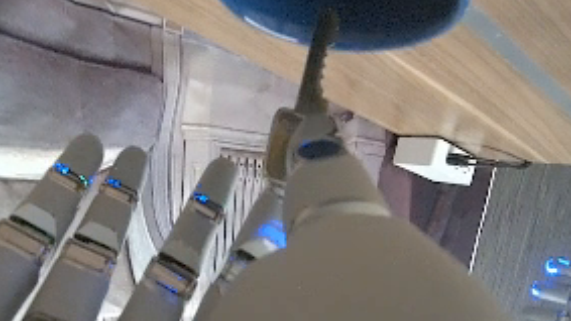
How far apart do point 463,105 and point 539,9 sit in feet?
0.837

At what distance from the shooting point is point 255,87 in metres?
0.629

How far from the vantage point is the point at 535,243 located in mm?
1966

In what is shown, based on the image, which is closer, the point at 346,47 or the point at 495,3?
the point at 346,47

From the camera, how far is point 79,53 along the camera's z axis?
1.461 ft

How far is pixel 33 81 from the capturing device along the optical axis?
0.403 metres

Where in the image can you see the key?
(313, 57)

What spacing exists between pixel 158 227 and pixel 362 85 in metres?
0.306

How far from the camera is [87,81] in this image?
0.447 metres

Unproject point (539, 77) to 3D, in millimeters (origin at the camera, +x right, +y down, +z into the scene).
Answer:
(231, -64, 515)

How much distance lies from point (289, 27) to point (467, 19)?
0.275m

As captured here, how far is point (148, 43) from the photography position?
1.669ft

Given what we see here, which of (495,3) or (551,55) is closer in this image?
(495,3)

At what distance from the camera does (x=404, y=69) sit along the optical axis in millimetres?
553

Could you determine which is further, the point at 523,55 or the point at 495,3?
the point at 523,55

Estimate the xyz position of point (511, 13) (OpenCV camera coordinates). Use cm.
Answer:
(15.9, -9.5, 40.6)

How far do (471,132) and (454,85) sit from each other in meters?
0.209

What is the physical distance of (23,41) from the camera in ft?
1.317
